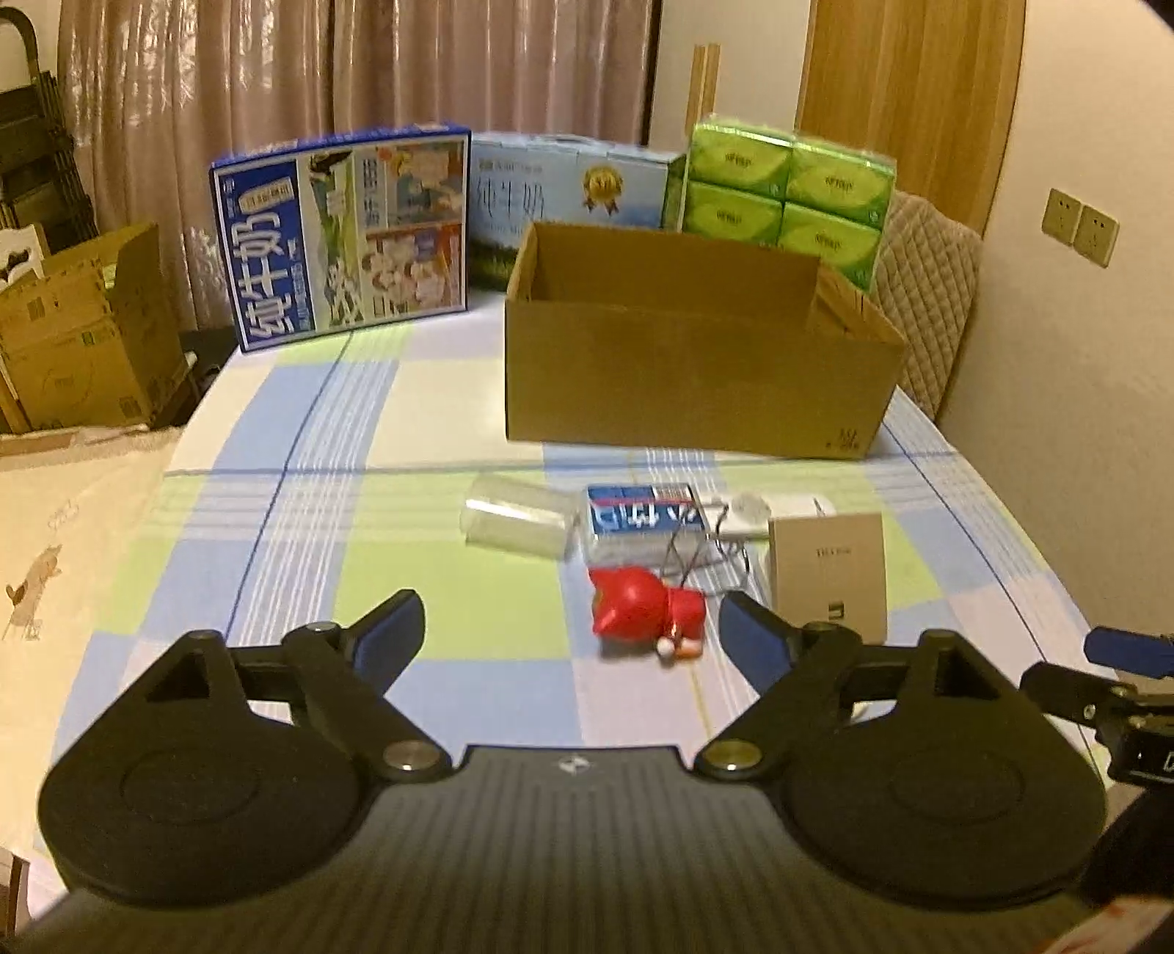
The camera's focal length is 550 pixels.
- For the red cat figurine, is its width over 1.9 centimetres? True or false?
- true
- From end to end, how long is the blue label at (621, 508)? (in cm)
- 7 centimetres
- I need to know which is nearer the camera, the red cat figurine or the cardboard box at (637, 339).
- the red cat figurine
